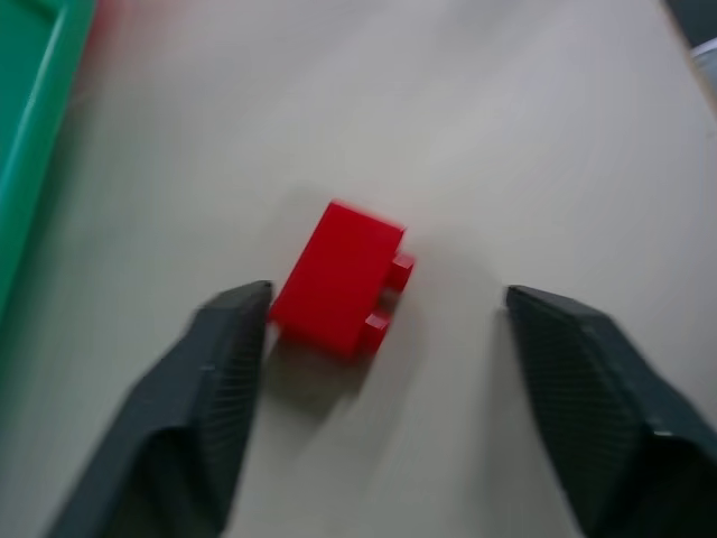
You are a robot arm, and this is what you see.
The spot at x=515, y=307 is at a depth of 4.0 inches.
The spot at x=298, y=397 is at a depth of 4.0 inches.
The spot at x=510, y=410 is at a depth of 3.8 inches.
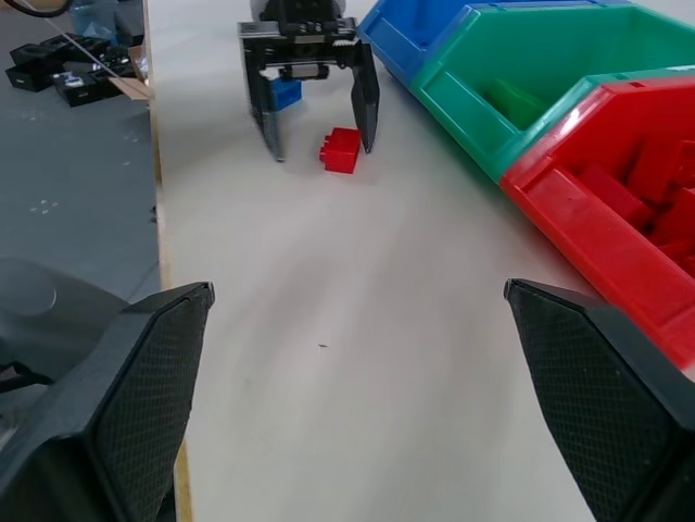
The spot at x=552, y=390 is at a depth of 3.3 inches.
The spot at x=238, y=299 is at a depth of 8.0 inches.
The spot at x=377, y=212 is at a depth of 10.0 inches.
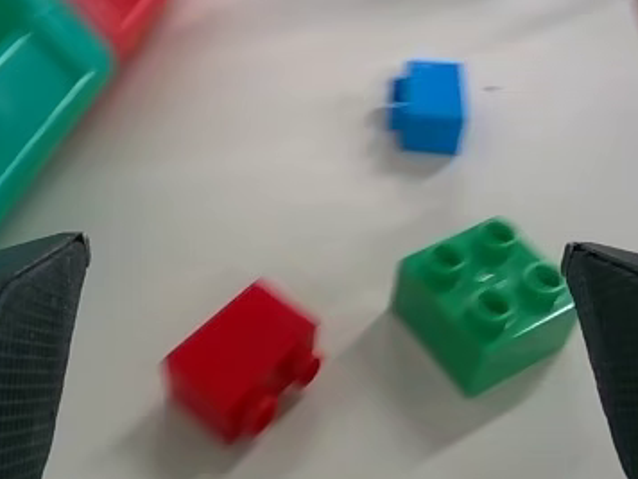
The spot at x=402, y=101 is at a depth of 9.2 inches.
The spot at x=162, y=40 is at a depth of 10.6 inches.
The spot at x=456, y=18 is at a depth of 11.4 inches.
